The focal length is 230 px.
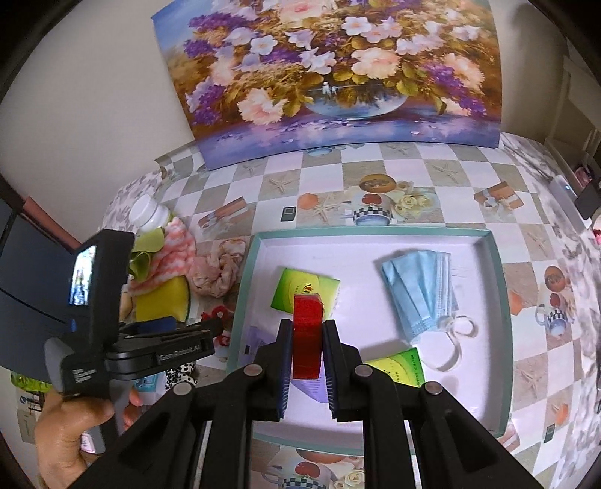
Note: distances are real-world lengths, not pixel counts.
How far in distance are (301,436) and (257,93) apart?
1.591ft

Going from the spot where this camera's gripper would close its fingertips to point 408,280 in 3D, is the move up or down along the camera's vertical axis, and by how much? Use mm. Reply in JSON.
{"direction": "up", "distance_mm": 21}

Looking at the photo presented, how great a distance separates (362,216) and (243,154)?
0.27 metres

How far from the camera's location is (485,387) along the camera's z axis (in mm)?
162

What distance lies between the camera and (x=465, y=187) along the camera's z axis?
268mm

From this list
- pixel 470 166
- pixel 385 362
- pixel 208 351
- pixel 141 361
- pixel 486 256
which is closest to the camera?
pixel 141 361

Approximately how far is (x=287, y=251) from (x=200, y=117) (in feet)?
1.04

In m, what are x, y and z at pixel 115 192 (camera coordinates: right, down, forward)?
(-0.691, -0.267, 0.601)

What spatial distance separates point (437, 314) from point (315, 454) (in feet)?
0.62

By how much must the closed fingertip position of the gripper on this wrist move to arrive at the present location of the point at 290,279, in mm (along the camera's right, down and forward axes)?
(-16, -21, 118)

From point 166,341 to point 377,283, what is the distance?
21.2 cm

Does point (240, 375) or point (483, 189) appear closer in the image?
point (240, 375)

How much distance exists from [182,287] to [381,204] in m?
0.30

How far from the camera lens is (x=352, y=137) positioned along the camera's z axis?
0.35 m

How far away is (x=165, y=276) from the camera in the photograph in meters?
0.28

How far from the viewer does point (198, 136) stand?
370 mm

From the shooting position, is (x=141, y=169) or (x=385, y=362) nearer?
(x=385, y=362)

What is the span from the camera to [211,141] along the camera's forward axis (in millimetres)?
377

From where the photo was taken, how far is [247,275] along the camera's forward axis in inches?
10.44

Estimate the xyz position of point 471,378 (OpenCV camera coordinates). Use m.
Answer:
(0.175, 0.119, 0.172)

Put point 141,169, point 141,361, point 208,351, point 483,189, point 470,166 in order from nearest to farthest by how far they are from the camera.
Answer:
point 141,361
point 208,351
point 483,189
point 470,166
point 141,169

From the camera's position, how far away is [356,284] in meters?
0.25

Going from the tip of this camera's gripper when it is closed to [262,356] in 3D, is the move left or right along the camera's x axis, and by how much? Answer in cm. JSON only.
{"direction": "left", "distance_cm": 1.8}

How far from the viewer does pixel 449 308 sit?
0.19 m

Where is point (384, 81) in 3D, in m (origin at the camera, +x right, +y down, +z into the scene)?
(0.126, -0.289, 0.262)

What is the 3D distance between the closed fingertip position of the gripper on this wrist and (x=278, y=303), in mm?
114
